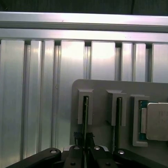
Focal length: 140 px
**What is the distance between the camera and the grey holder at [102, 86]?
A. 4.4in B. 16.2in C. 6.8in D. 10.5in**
C

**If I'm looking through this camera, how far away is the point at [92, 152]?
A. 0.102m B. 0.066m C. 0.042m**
A

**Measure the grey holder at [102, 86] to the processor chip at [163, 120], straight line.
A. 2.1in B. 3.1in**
B

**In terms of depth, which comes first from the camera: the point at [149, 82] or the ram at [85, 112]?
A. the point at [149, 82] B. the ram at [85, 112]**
B

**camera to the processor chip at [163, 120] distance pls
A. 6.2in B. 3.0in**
A

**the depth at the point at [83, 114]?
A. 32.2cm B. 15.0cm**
B

